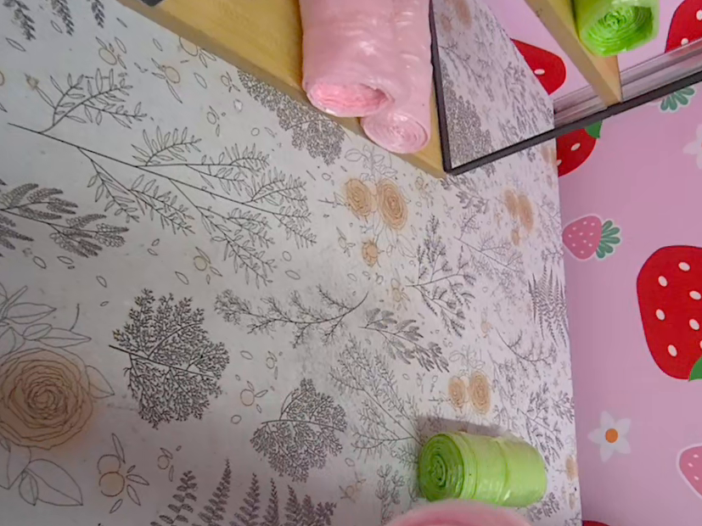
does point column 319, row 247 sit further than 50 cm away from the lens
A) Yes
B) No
B)
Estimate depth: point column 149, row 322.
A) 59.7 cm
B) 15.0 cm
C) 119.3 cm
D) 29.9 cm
D)
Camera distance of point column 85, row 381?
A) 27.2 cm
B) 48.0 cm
A)
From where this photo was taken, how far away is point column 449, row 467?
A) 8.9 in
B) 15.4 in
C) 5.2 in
B)
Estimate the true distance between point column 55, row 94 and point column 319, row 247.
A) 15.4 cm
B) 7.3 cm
A)
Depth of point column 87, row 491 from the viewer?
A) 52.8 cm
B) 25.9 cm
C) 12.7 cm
B)
